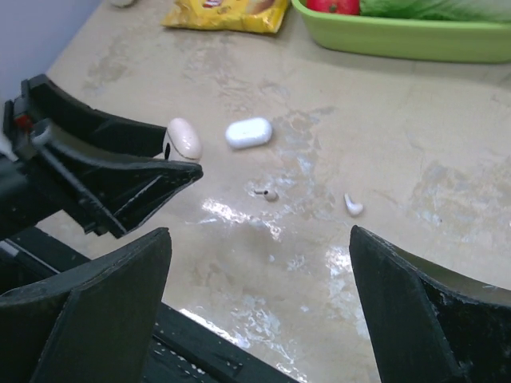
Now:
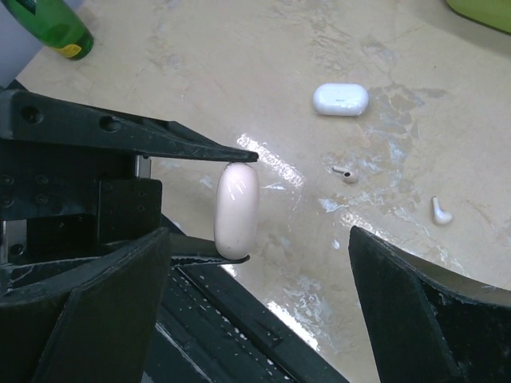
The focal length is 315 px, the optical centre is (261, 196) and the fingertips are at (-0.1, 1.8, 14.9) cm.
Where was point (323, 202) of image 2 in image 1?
[252, 222]
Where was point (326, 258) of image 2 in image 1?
[265, 272]
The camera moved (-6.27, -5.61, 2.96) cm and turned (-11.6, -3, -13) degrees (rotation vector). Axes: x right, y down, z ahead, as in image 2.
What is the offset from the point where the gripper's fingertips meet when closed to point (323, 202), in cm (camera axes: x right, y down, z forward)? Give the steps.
Match in image 1: (252, 222)
Lens distortion: small
With the camera's turn undone = (252, 222) rotated by (11.6, 3, 13) degrees = (270, 158)
Disparity in x = 270 - 323 = -53 px
Pixels from centre = 270 - 261 = 9 px
Depth = (focal length * move right - pixels from centre * move ahead) / disparity = (315 * (-6.27) - 9 * 2.96) / (-53) = (-1975.05 - 26.64) / (-53) = -2001.69 / (-53) = 37.8 cm
Right of the camera = (x - centre x) * depth / focal length = (323 - 261) * 37.8 / 315 = 7.4 cm
Down from the camera = (y - centre y) * depth / focal length = (202 - 196) * 37.8 / 315 = 0.7 cm
From the fingertips = (right, down, depth) - fingertips = (7.4, 0.7, 37.8) - (-0.1, 1.8, 14.9) = (7.5, -1.1, 22.9) cm
Would closing now pinch that exact spot? no
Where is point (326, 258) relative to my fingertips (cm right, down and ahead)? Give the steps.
Match in image 1: (265, 272)
Lens distortion: small
With the camera's turn undone = (265, 272) rotated by (11.6, 3, 13) degrees = (271, 208)
Disparity in x = 271 - 326 = -55 px
Pixels from centre = 271 - 261 = 10 px
Depth = (focal length * move right - pixels from centre * move ahead) / disparity = (315 * (-6.27) - 10 * 2.96) / (-55) = (-1975.05 - 29.6) / (-55) = -2004.65 / (-55) = 36.4 cm
Right of the camera = (x - centre x) * depth / focal length = (326 - 261) * 36.4 / 315 = 7.5 cm
Down from the camera = (y - centre y) * depth / focal length = (258 - 196) * 36.4 / 315 = 7.2 cm
From the fingertips = (right, down, depth) - fingertips = (7.5, 7.2, 36.4) - (-0.1, 1.8, 14.9) = (7.6, 5.4, 21.5) cm
Would closing now pinch that exact spot? no
